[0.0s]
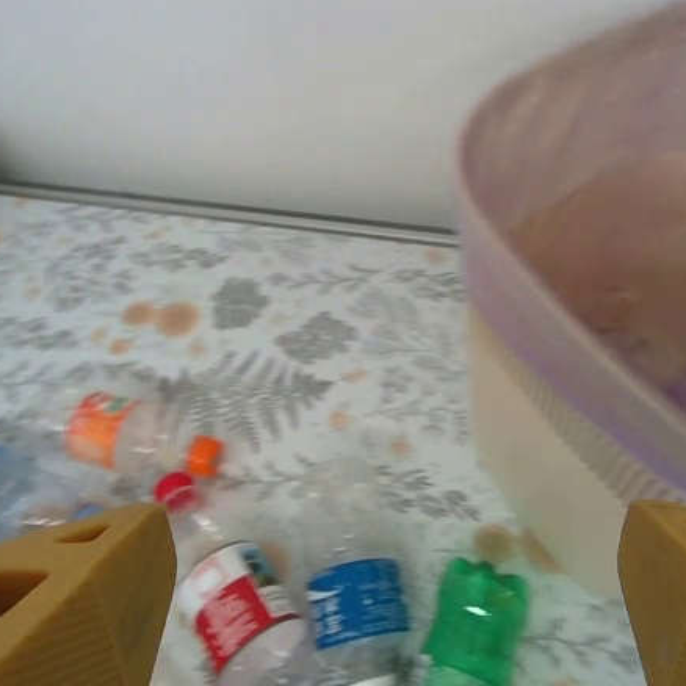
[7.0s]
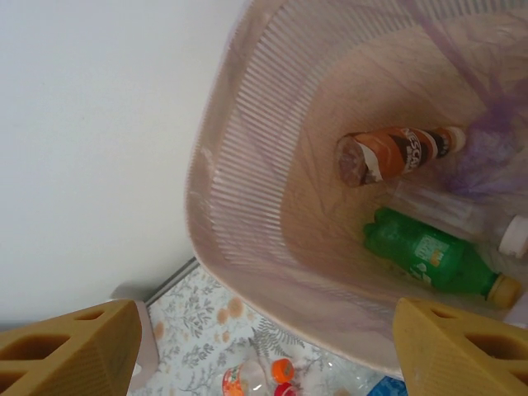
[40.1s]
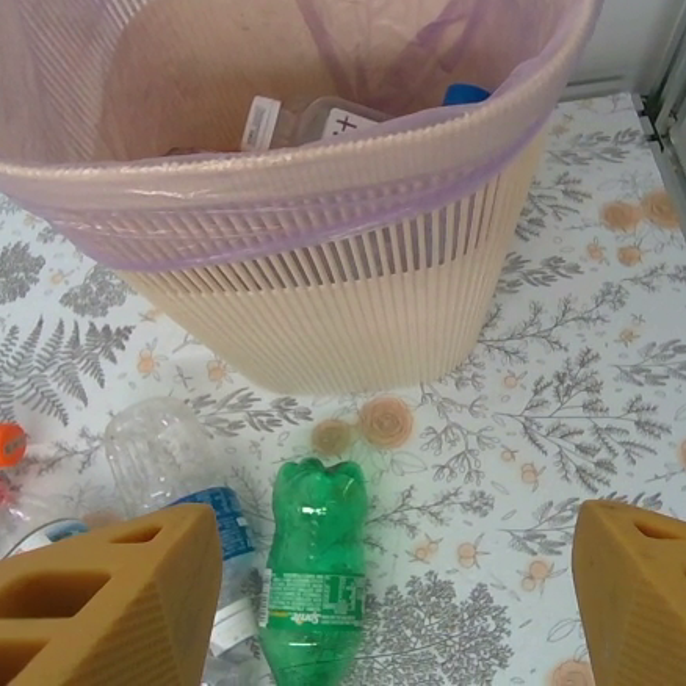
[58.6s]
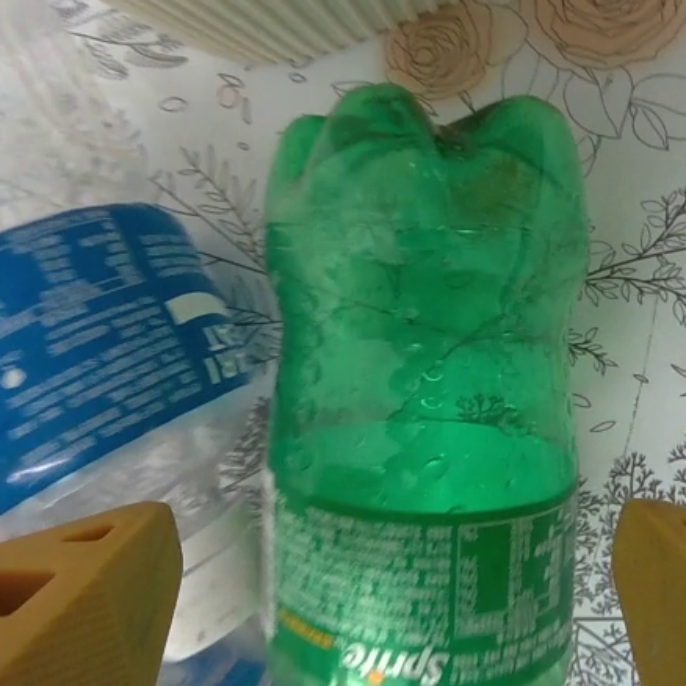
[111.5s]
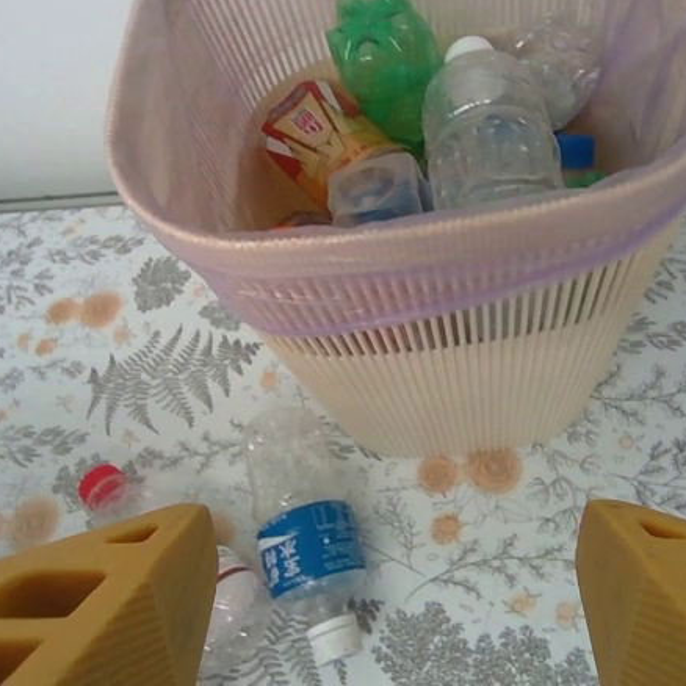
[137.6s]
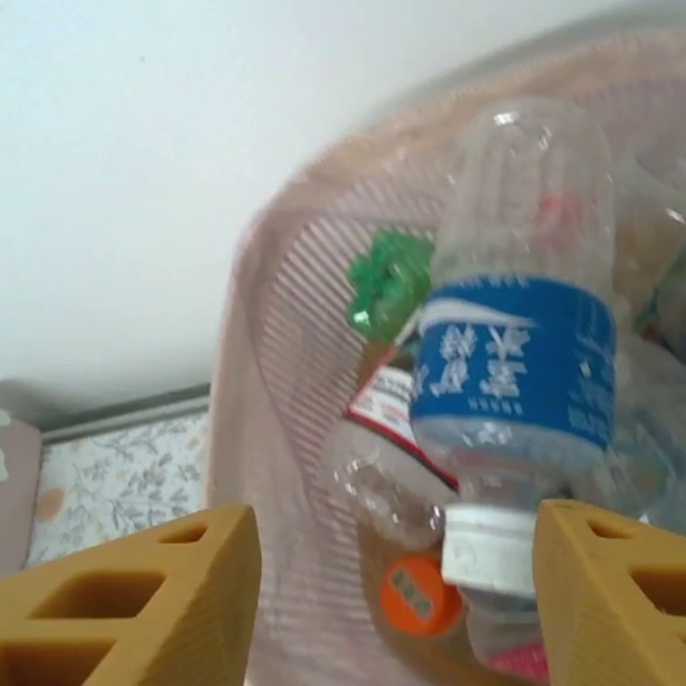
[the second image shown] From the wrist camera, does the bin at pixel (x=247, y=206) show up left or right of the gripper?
left
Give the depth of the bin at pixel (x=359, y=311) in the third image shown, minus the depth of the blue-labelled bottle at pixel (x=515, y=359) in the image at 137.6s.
13.0 cm
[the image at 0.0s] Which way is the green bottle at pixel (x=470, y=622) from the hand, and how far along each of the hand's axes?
right 4.8 cm, down 27.8 cm, forward 19.2 cm
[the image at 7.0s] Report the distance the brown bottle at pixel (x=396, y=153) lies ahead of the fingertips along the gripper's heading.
about 25.2 cm
